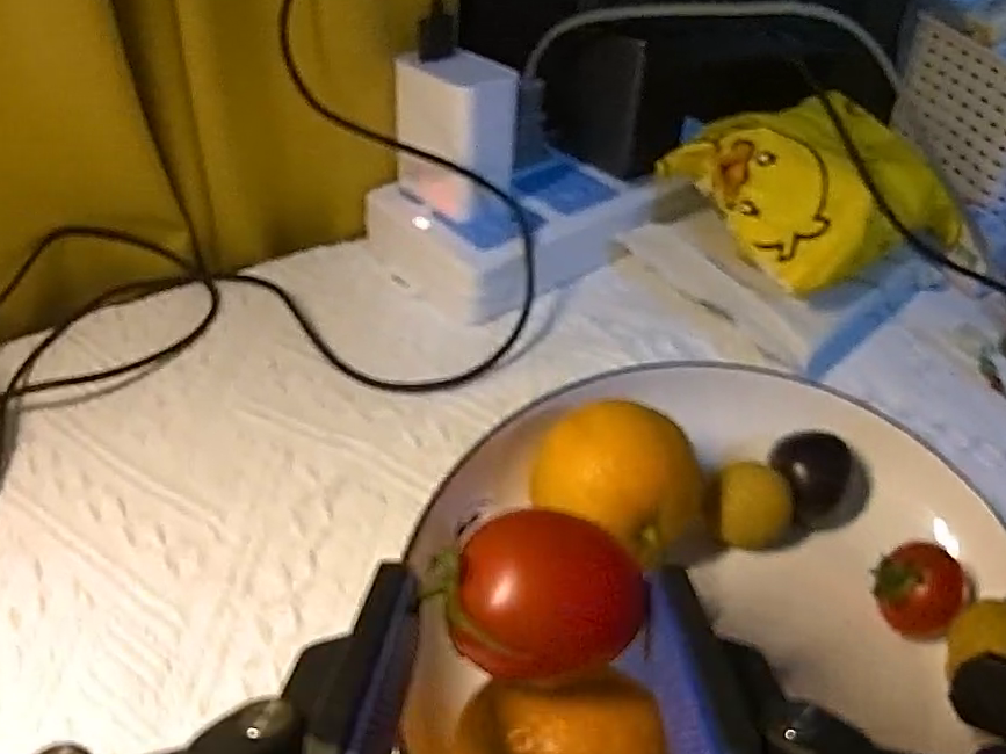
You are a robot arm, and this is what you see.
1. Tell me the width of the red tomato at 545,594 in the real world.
Approximately 3.3 cm
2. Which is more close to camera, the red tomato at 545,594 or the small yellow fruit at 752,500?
The red tomato
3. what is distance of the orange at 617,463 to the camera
Approximately 16.3 cm
